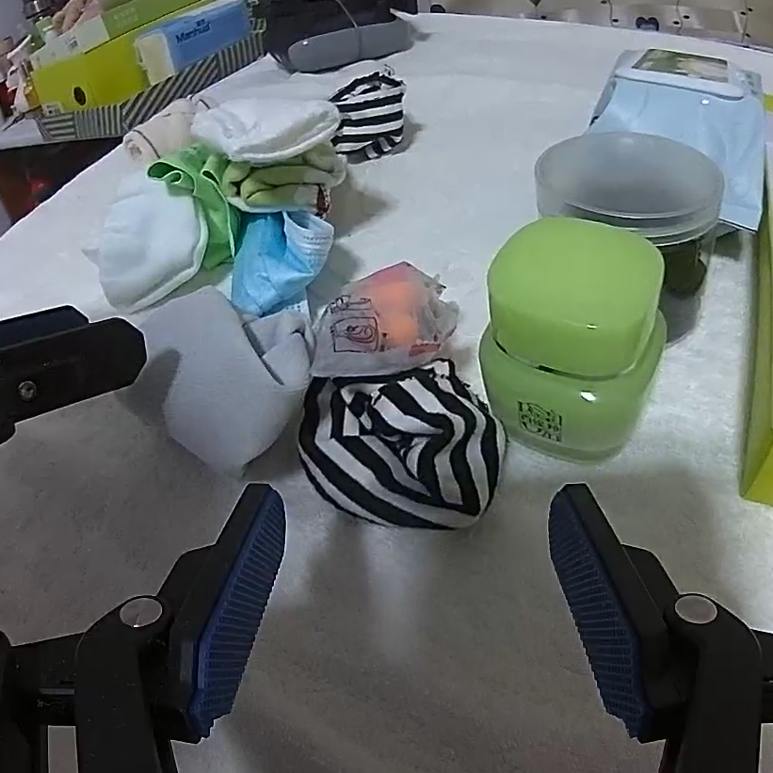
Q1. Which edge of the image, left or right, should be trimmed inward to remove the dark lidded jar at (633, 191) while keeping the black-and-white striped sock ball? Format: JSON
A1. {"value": "right"}

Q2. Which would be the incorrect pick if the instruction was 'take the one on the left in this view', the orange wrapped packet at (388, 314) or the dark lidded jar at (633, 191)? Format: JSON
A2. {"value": "the dark lidded jar"}

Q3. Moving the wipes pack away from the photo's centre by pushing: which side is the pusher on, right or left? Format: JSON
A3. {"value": "left"}

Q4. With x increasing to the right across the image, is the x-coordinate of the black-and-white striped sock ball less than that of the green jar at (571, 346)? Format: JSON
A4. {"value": "yes"}

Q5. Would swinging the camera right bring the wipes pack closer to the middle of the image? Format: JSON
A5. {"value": "yes"}

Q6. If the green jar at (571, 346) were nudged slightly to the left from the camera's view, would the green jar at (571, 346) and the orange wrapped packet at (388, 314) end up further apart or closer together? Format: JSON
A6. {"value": "closer together"}

